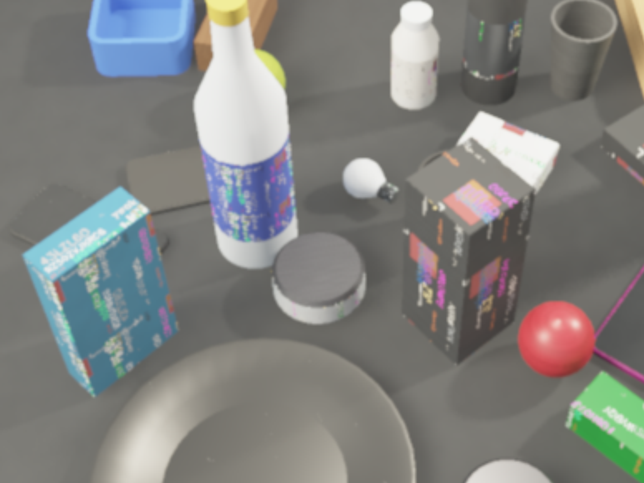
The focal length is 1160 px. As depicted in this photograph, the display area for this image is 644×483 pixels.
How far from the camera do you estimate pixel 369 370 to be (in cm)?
103.4

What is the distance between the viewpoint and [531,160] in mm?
1137

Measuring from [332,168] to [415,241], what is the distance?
0.238 metres

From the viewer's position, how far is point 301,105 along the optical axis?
1233 mm

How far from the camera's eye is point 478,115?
117.6 cm

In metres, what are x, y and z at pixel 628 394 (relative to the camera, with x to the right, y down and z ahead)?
(0.257, 0.129, 0.966)

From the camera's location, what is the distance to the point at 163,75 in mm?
1266

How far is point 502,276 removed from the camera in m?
0.971

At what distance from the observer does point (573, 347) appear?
0.975 meters

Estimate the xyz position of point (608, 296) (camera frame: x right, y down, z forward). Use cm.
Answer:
(26.7, 5.1, 107.1)

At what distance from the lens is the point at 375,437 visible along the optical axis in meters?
0.980

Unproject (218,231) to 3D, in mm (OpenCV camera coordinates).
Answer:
(-96, -10, 1094)

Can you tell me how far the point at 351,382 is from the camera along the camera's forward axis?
1009mm
